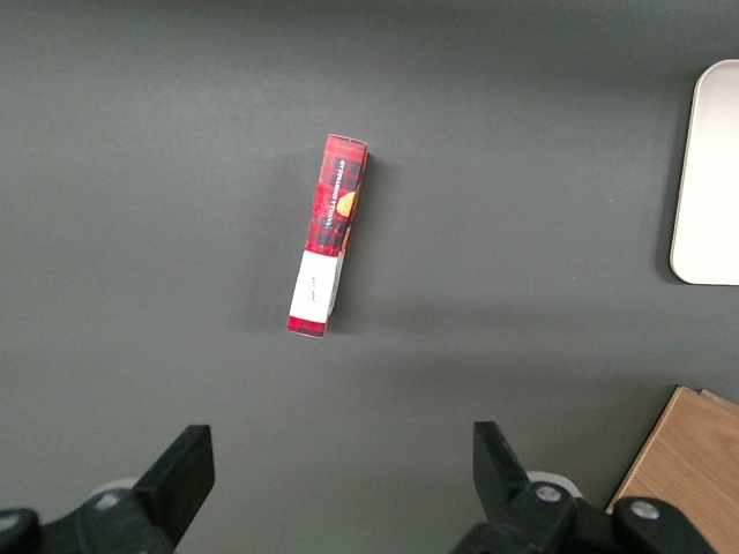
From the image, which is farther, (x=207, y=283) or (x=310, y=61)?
(x=207, y=283)

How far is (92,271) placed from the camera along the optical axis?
543 millimetres

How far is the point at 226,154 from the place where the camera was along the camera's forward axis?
520 millimetres

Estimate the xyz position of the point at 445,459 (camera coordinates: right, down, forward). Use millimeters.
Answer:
(98, 239, 603)

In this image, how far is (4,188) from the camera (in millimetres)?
455

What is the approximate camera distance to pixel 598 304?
564mm

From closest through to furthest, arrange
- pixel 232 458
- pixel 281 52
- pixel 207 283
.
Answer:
pixel 281 52
pixel 207 283
pixel 232 458

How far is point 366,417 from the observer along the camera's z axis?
23.09 inches

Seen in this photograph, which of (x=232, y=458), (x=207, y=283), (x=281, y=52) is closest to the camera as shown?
(x=281, y=52)

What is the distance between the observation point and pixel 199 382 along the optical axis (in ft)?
1.881

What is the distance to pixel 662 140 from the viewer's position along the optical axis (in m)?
0.531

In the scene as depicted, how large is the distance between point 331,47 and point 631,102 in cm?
35.2

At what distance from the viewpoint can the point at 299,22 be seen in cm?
49.7

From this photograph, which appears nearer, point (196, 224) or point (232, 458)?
point (196, 224)

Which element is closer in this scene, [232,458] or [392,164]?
[392,164]

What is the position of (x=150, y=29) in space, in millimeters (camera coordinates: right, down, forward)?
(-247, -282, 495)

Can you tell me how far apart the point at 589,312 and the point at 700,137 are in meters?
0.241

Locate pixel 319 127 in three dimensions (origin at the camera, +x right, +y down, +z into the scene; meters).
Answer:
(-0.062, -0.180, 0.517)

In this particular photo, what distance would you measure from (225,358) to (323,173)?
271mm

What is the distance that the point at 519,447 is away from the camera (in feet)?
2.101

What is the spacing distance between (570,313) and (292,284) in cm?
35.6

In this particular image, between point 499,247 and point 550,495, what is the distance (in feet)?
1.554

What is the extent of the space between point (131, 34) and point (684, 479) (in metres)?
0.816
